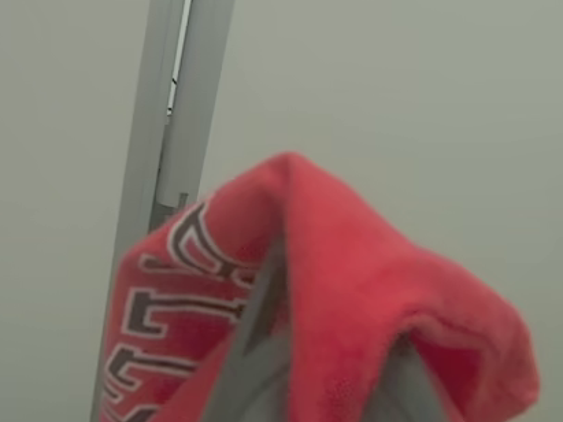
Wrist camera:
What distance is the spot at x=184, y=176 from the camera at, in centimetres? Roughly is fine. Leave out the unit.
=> 65
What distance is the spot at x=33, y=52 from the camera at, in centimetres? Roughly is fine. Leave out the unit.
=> 55
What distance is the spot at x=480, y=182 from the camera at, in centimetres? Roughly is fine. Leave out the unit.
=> 81
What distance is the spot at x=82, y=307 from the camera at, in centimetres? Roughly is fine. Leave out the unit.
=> 64
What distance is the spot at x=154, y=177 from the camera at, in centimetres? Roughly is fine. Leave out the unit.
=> 64
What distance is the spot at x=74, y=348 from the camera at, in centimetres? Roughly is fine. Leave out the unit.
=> 65
